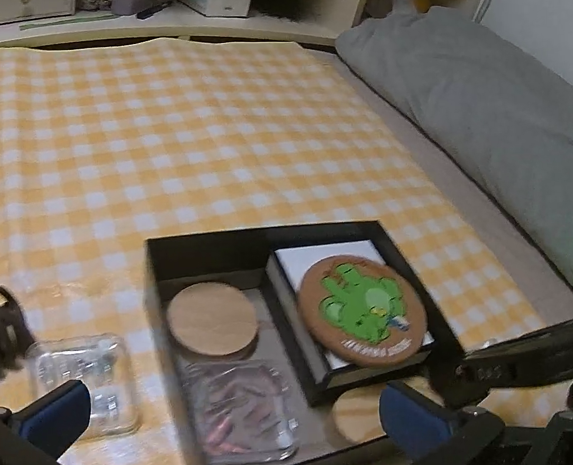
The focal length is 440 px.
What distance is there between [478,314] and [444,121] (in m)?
0.33

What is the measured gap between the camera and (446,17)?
2.515 feet

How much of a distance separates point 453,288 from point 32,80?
0.56 m

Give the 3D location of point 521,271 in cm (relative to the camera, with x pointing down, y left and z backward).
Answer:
(4.1, -30.3, -50.5)

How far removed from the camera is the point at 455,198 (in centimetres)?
57.2

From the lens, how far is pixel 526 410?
13.17 inches

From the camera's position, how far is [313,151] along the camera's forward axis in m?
0.53

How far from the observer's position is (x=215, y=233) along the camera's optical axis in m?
0.31

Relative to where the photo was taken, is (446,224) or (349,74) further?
(349,74)

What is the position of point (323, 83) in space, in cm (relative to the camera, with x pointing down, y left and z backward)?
(-23.7, -6.2, -67.2)

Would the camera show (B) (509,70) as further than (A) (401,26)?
No

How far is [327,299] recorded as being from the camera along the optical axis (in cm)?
29.9

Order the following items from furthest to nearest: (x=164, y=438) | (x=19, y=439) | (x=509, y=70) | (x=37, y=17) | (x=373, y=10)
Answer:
(x=373, y=10)
(x=509, y=70)
(x=37, y=17)
(x=164, y=438)
(x=19, y=439)

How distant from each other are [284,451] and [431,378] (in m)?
0.12

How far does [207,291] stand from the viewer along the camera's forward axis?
32.9cm

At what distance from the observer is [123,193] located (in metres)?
0.40

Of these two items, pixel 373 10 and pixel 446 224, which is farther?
pixel 373 10

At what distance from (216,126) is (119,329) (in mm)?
287

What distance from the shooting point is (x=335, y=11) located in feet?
2.66

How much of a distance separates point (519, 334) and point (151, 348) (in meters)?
0.37

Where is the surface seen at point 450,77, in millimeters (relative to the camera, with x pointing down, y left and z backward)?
(-253, -268, -648)

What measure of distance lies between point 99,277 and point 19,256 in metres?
0.07

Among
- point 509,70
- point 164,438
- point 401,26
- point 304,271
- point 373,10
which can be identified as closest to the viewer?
point 164,438
